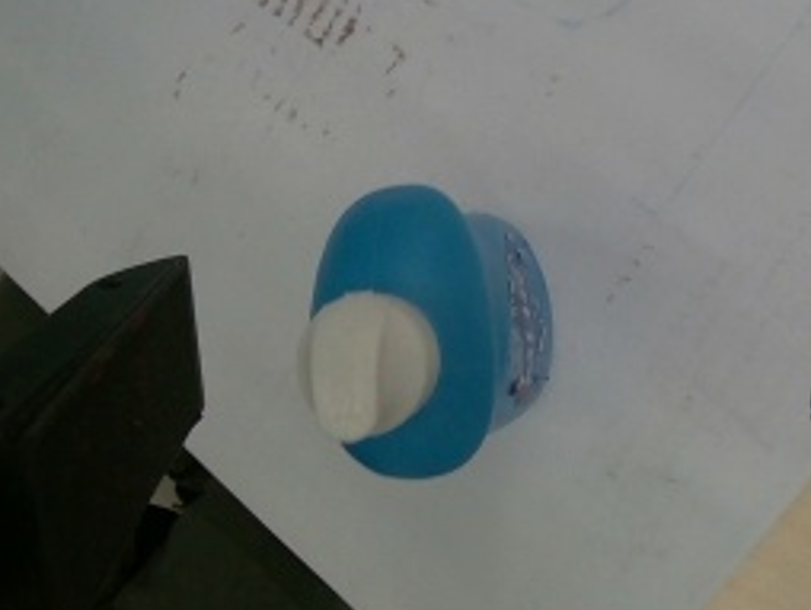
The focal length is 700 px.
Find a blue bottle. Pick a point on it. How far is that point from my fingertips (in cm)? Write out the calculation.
Where the fingertips would meet: at (494, 285), depth ~ 11.2 cm
Blue bottle: at (429, 340), depth ~ 17.8 cm
Forward = object depth - fingertip depth = 17.8 - 11.2 = 6.6 cm
Right of the fingertips ~ -1.1 cm
Down from the fingertips ~ 1.8 cm
Distance = sqrt(forward**2 + right**2 + down**2) = sqrt(6.6**2 + (-1.1)**2 + 1.8**2) = 6.9 cm
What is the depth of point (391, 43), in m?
0.370
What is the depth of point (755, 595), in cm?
30.8
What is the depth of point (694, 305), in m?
0.323
